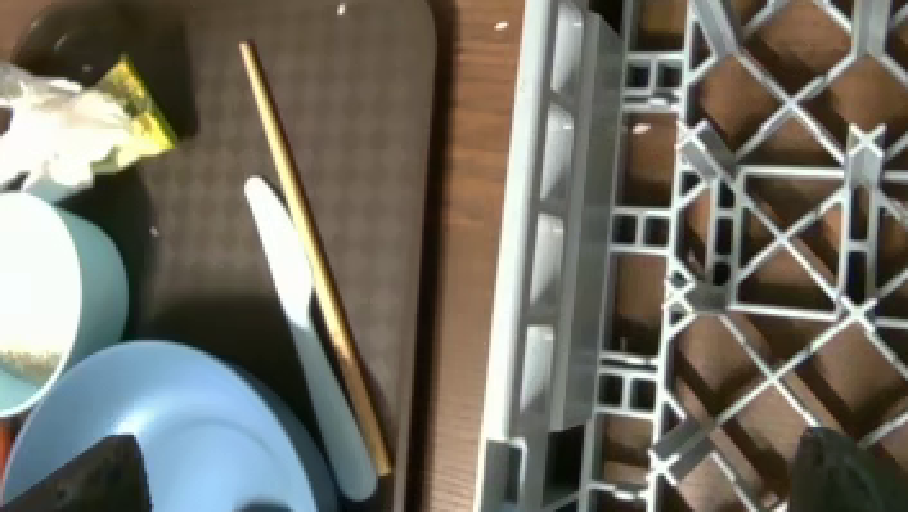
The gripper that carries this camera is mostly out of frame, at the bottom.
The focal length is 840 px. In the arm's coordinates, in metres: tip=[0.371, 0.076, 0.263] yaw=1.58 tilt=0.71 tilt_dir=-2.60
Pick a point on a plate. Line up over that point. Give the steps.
Plate: pixel (235, 461)
Where the gripper would land: (739, 391)
Offset right in the picture: about -0.251 m
Offset up in the picture: about -0.044 m
Picture right, in the arm's axes = (cos(yaw), sin(yaw)) = (cos(1.58), sin(1.58)) = (-0.009, 1.000)
Picture up, in the arm's axes = (-sin(yaw), cos(yaw)) = (-1.000, -0.009)
Move = offset right * picture right + offset up * picture up = -0.251 * (-0.009, 1.000) + (-0.044) * (-1.000, -0.009) = (0.046, -0.251) m
New position = tip + move = (0.371, 0.076) + (0.046, -0.251) = (0.417, -0.175) m
Length of the move = sqrt(0.046^2 + (-0.251)^2) = 0.255 m
Lined up before the move (within 0.02 m)? 0.255 >= 0.02, so no
